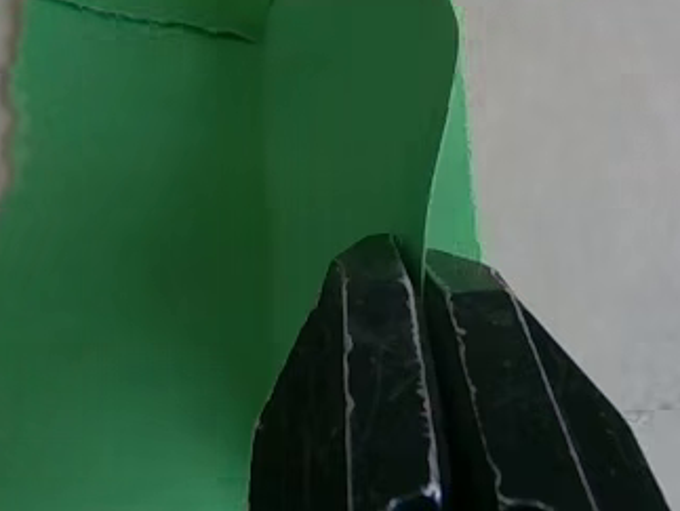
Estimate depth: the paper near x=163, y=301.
11 cm.
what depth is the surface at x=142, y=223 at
12 cm.
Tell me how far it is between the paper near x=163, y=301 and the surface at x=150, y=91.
3 cm.
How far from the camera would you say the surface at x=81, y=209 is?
11 cm.
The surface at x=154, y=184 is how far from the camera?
12 cm.
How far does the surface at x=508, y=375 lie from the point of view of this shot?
7 cm.
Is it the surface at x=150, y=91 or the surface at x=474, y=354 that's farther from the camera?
The surface at x=150, y=91.
